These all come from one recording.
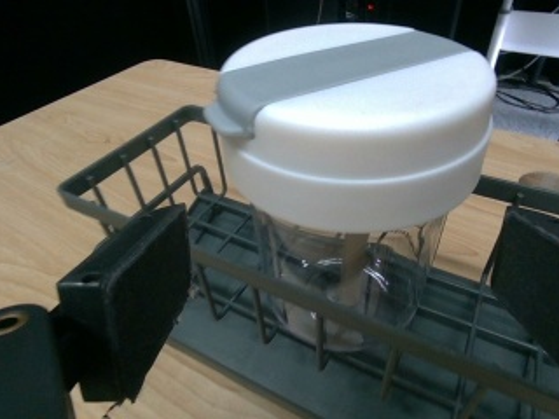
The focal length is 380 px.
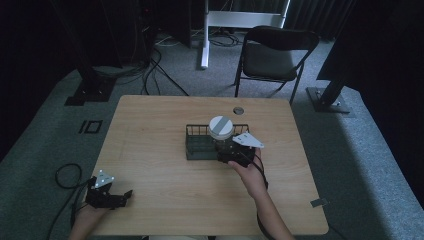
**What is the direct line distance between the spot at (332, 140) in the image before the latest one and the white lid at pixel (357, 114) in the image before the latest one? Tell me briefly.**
~0.8 cm

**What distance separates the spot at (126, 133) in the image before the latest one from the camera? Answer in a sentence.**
It's about 42.3 cm away.

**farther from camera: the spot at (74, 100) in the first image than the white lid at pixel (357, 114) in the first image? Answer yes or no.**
Yes

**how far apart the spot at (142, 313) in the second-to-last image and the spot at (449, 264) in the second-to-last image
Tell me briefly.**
Approximately 23.0 cm.

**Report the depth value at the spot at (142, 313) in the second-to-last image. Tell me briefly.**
Approximately 7.2 cm.

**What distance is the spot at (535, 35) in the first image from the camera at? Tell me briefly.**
Approximately 128.0 cm.

